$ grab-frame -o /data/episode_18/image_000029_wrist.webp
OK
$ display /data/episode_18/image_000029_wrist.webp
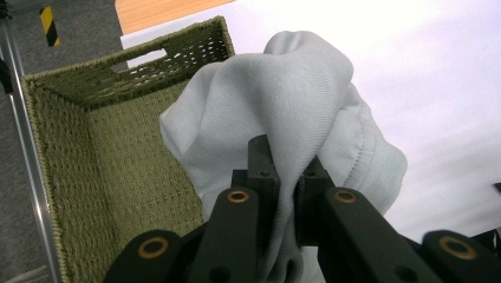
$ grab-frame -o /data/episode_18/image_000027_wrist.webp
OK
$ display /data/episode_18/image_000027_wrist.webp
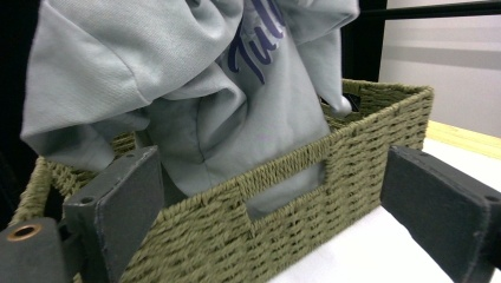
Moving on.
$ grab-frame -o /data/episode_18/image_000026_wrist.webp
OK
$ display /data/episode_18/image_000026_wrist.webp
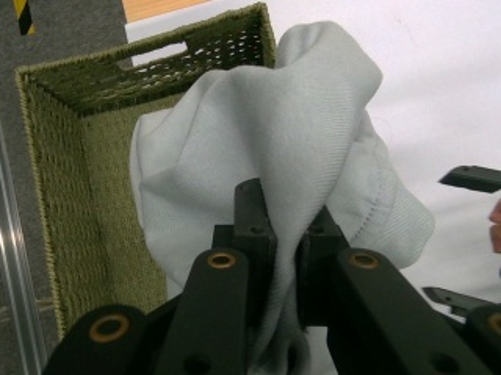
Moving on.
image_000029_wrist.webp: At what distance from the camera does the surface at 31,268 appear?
about 40.4 inches
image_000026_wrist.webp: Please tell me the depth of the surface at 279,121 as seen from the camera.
about 3.5 inches
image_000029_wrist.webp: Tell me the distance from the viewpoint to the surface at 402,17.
about 17.3 inches
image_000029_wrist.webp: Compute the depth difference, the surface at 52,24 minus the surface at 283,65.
about 40.9 inches
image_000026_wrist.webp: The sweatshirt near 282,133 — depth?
about 3.4 inches
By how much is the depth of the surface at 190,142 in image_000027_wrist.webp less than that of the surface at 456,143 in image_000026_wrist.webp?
8.9 inches
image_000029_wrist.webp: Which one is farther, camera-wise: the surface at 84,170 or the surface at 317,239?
the surface at 84,170
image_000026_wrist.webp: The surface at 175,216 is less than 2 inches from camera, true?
no
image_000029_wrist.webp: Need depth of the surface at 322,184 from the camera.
about 3.2 inches
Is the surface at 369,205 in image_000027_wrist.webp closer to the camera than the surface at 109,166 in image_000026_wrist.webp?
yes
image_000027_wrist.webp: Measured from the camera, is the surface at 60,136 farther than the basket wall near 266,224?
no
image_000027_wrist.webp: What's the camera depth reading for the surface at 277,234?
about 8.5 inches
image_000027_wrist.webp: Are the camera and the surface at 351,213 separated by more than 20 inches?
no
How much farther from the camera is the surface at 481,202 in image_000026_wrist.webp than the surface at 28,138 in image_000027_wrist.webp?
10.8 inches
